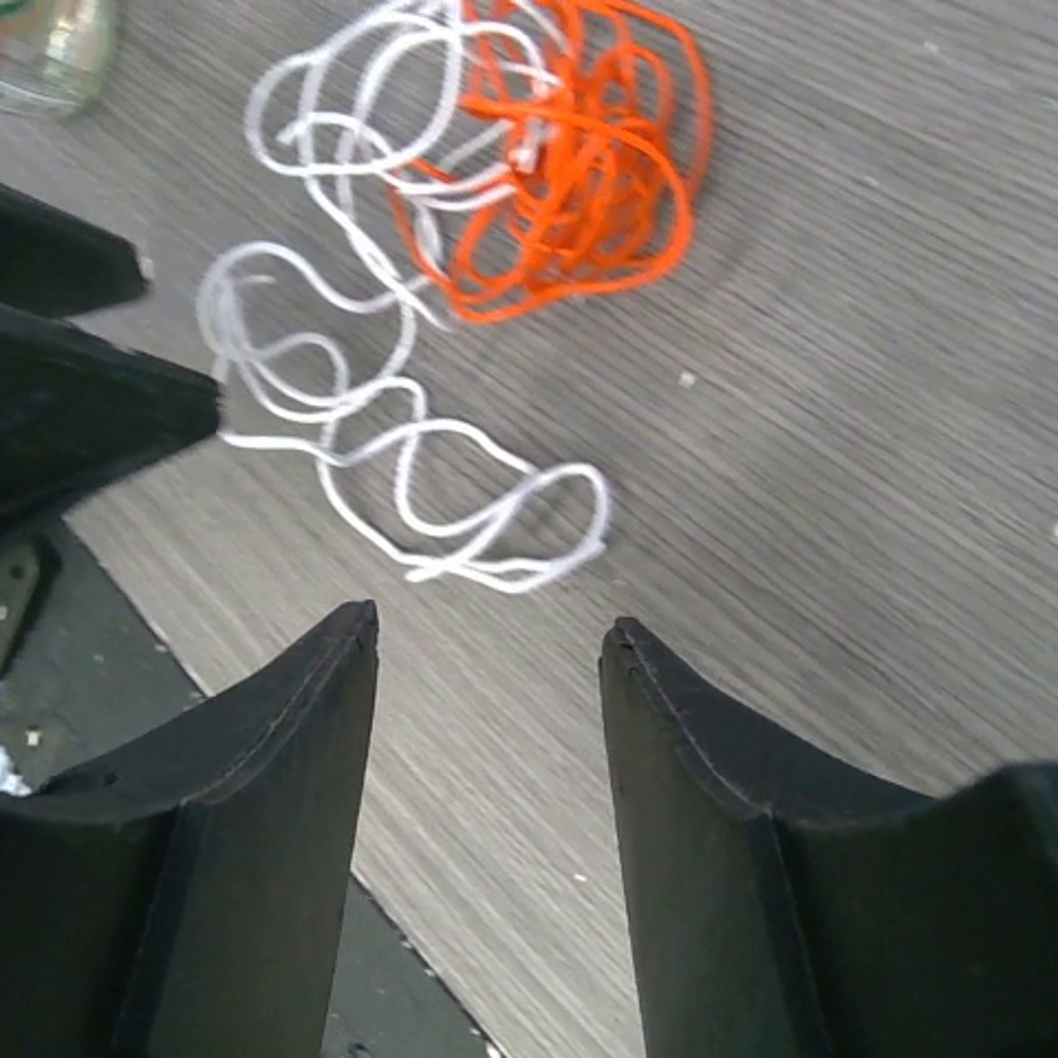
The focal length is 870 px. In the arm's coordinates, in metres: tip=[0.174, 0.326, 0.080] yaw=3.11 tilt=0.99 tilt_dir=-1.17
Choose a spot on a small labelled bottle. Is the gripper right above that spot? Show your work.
Small labelled bottle: pixel (20, 56)
Going straight down, the gripper lands at: (637, 602)
Gap right in the image ≈ -0.196 m
Gap up in the image ≈ 0.167 m
Image right, in the arm's axes = (cos(yaw), sin(yaw)) = (cos(3.11), sin(3.11)) = (-1.000, 0.032)
Image up, in the arm's axes = (-sin(yaw), cos(yaw)) = (-0.032, -1.000)
Move = gap right × image right + gap up × image up = -0.196 × (-1.000, 0.032) + 0.167 × (-0.032, -1.000) = (0.191, -0.173) m
Target = tip + move = (0.174, 0.326) + (0.191, -0.173) = (0.365, 0.153) m
Length of the move = √(0.191² + (-0.173)²) = 0.258 m
Lined up (within 0.02 m)? 0.258 ≥ 0.02, so no
